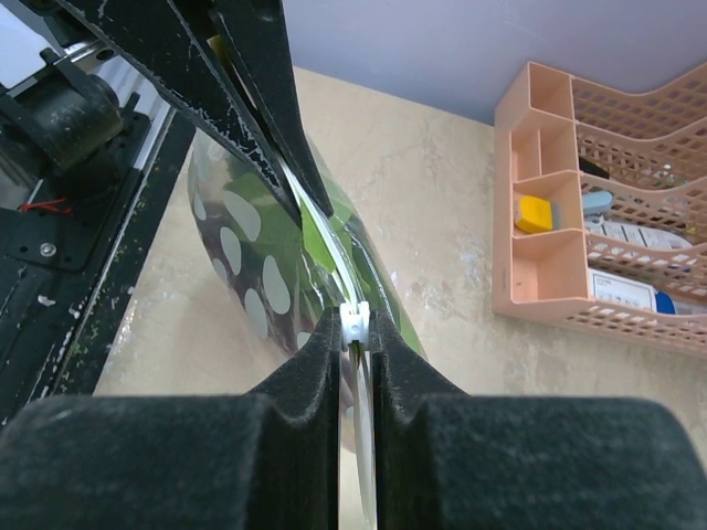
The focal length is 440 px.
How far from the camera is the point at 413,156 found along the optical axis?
57.3 centimetres

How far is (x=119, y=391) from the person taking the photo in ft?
1.295

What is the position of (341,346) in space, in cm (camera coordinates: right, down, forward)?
(-0.5, 1.9, 10.7)

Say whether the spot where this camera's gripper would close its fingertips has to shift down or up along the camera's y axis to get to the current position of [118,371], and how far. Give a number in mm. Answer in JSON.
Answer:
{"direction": "down", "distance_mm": 78}

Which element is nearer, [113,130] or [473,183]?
[113,130]

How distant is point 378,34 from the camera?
1.871 feet

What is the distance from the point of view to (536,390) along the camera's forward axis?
49.1 cm

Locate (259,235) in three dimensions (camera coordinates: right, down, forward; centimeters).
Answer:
(-4.8, -1.6, 20.3)

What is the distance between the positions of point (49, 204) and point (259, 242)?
1.153 feet

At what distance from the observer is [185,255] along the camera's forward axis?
0.455 m

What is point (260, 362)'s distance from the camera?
1.419ft

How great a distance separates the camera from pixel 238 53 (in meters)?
0.110

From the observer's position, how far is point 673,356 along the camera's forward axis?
55.2cm

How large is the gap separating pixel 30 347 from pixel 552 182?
57.8cm

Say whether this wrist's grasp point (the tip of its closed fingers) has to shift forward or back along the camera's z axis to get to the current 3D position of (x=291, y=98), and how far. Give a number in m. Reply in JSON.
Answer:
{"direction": "back", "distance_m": 0.025}

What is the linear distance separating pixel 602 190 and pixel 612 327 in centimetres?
16.8

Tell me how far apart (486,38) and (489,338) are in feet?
1.254

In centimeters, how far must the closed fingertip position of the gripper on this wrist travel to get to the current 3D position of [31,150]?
33.7

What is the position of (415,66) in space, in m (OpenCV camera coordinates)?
(0.077, -0.287, 0.607)

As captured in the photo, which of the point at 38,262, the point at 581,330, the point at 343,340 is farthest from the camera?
the point at 581,330

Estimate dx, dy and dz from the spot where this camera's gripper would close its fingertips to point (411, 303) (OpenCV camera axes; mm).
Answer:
(59, 21, 345)

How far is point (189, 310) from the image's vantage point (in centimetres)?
43.6

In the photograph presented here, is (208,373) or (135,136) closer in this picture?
(208,373)

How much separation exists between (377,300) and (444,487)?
0.141 m

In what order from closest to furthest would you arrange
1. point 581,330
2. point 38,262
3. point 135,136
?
1. point 38,262
2. point 135,136
3. point 581,330

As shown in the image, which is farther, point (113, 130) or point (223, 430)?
point (113, 130)

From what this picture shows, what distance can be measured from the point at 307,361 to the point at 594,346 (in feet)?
1.746
